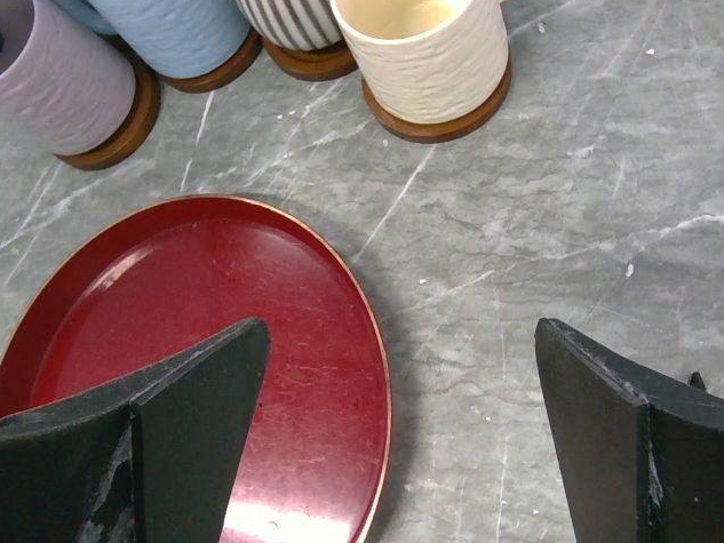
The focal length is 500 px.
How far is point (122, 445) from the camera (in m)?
0.079
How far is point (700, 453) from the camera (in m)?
0.063
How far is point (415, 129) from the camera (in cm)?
34.5
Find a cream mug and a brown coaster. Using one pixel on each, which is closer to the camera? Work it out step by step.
Cream mug: at (426, 39), depth: about 26.7 cm
Brown coaster: at (429, 134), depth: about 34.3 cm
Depths: 26.7 < 34.3
Closer to the camera: cream mug
